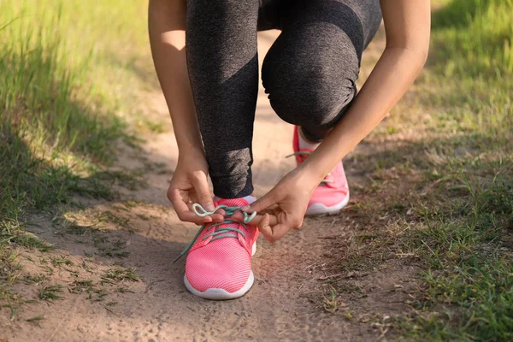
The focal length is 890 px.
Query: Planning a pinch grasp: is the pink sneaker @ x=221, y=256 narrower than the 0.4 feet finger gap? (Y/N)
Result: Y.
